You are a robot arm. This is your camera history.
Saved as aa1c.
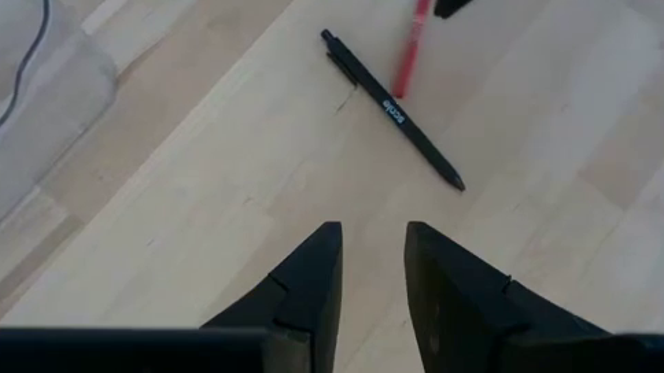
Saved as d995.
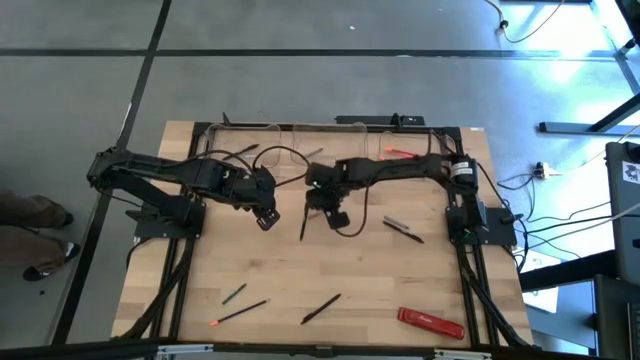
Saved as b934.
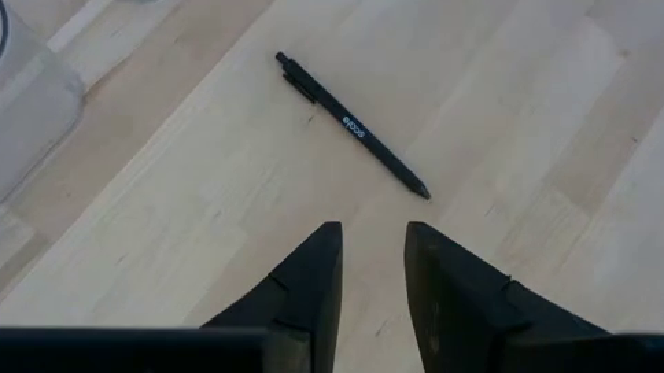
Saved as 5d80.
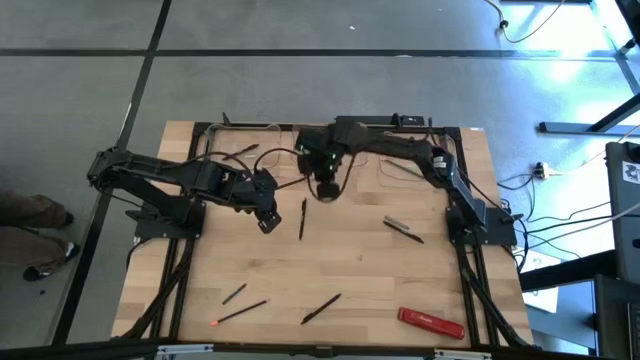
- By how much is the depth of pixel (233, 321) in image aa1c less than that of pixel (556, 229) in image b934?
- 25.8 cm.
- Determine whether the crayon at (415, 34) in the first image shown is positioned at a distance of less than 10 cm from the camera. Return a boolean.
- False
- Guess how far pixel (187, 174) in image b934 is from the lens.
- About 29.8 cm.
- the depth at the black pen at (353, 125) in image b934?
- About 31.2 cm.
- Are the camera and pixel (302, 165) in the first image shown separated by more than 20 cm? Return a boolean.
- True
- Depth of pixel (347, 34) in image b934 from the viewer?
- About 32.0 cm.
